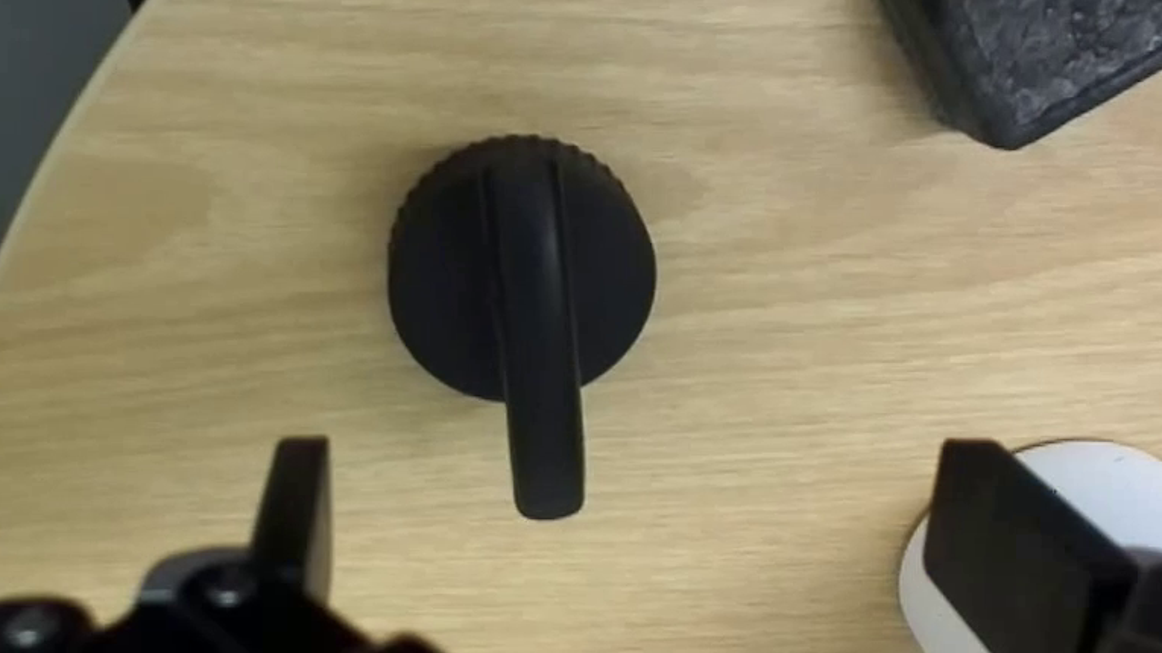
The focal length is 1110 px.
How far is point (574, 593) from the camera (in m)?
0.356
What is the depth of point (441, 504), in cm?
33.7
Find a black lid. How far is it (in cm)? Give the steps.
Pixel: (464, 269)
Edge pixels: (387, 274), (623, 357)
Apparent span = sqrt((623 - 387)^2 + (357 - 274)^2) = 250 px
Real span: about 6.6 cm
Depth = focal length * real span / apparent span = 1110 * 6.6 / 250 = 29.3 cm
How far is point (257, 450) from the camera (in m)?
0.323
